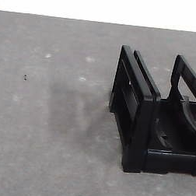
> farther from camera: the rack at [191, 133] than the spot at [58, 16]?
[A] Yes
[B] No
B
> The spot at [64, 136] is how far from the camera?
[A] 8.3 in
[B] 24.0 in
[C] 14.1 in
C
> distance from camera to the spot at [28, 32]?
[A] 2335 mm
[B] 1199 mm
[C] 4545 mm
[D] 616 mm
D
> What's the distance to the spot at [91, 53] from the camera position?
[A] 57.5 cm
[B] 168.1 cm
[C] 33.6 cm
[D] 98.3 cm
A
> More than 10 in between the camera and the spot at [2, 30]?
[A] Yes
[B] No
A
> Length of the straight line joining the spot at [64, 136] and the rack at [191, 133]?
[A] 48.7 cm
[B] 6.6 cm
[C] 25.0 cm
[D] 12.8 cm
D
